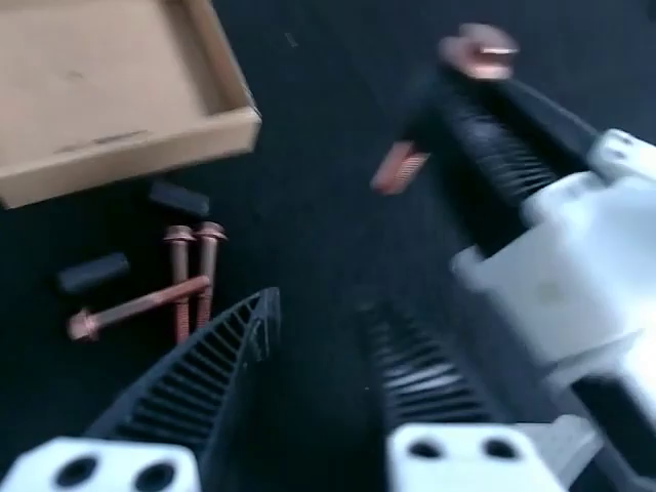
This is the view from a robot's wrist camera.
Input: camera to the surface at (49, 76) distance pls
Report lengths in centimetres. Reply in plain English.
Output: The surface at (49, 76) has a depth from the camera of 31.1 centimetres.
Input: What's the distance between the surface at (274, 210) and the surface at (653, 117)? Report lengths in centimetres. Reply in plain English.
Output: The Euclidean distance from the surface at (274, 210) to the surface at (653, 117) measures 39.6 centimetres.
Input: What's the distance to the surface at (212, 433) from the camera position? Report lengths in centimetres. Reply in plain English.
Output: The surface at (212, 433) appears at a camera distance of 8.1 centimetres.
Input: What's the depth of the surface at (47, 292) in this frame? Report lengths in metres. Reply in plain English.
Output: The surface at (47, 292) lies at roughly 0.267 metres from the camera.
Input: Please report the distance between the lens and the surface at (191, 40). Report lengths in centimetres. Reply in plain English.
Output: Along the camera's viewing axis, the surface at (191, 40) is 34.4 centimetres out.
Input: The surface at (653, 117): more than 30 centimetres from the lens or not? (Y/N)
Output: Y.
